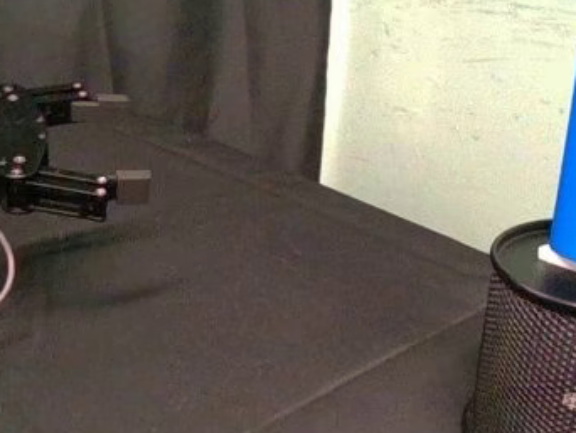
depth of the spot at 58,211
Measure in mm. Just the number.
351
Please give distance of the spot at 524,420 from the spot at 58,211. Measure in mm. Just the number.
250
Depth to the spot at 516,113, please. Measure in mm. Just the number.
797
Of the spot at 524,420 and the spot at 24,339, which sits deeper in the scene?
spot at 24,339
Depth of the spot at 233,334 from the viewer (mm)? Just the number.
396
what is distance of the spot at 285,12 to the camera
Measure in mm. Just the number.
920
The spot at 12,103 — depth (mm)? Just the number.
379
